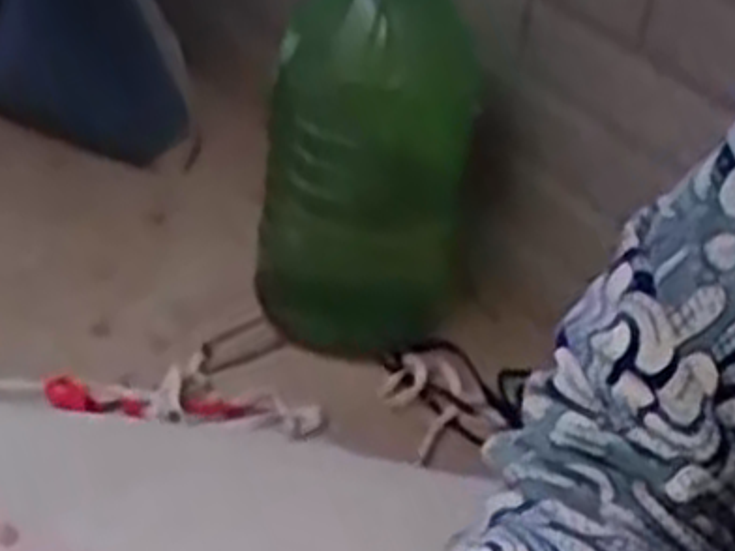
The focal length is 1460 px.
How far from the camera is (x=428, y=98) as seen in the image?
1.118 metres

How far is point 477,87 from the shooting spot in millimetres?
1146

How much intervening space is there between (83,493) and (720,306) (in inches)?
30.14

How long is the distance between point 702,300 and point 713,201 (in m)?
0.023

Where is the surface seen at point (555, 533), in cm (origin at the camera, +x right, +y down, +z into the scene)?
(4.0, 5.5, 31.0)

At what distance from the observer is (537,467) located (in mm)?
321

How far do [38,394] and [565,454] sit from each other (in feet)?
2.957

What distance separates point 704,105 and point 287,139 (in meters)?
0.325

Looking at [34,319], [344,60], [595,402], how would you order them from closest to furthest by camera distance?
[595,402] → [344,60] → [34,319]

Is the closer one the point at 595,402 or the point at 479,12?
the point at 595,402

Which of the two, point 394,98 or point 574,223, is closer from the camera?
point 394,98

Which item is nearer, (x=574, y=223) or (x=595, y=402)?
(x=595, y=402)

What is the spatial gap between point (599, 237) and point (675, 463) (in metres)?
1.100

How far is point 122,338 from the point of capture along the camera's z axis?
4.047ft

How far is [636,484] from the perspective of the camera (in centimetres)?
31.2

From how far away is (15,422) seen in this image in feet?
3.507

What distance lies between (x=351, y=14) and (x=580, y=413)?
0.780m

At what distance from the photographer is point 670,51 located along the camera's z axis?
1.084 m

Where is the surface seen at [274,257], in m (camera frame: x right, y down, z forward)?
(-0.080, -0.015, 1.273)

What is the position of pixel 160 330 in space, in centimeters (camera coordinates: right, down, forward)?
(-17.3, 4.6, 122.5)

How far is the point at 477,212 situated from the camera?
1227 millimetres

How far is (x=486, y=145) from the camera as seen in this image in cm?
119.6

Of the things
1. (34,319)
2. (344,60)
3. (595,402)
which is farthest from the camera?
(34,319)
